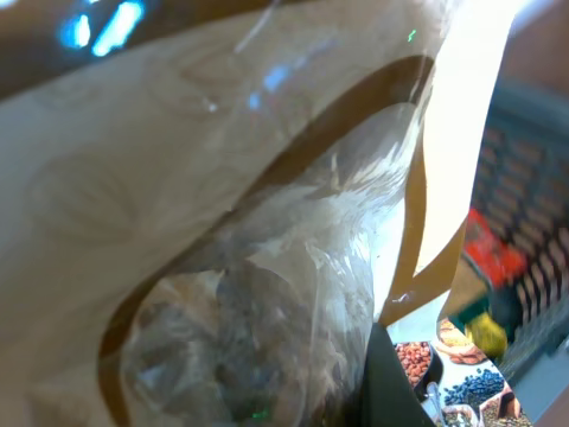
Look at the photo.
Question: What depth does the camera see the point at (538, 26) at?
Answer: 792 mm

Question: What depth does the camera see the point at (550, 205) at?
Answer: 363 mm

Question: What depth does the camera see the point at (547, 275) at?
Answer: 407 mm

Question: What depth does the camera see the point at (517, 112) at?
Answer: 342 mm

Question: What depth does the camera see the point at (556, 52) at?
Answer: 743 mm

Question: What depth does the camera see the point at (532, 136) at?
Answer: 343 mm

